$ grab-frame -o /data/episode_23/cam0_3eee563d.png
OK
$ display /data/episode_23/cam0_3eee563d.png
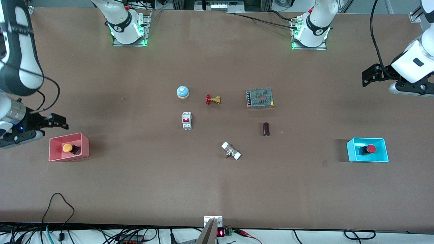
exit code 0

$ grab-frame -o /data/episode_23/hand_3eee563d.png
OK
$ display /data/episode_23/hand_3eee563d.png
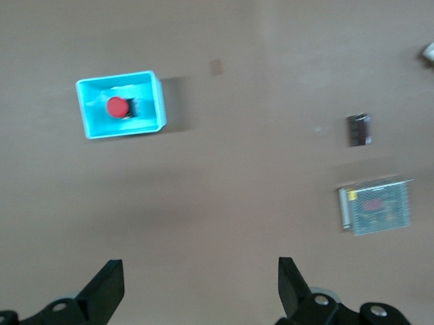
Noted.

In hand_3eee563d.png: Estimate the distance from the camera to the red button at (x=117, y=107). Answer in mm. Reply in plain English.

Estimated at 476 mm.

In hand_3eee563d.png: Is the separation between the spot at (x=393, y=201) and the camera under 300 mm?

no

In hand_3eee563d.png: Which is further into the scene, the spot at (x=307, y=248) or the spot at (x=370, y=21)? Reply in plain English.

The spot at (x=307, y=248) is further away.

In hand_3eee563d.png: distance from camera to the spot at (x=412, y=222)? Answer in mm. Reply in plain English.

I'd estimate 574 mm.

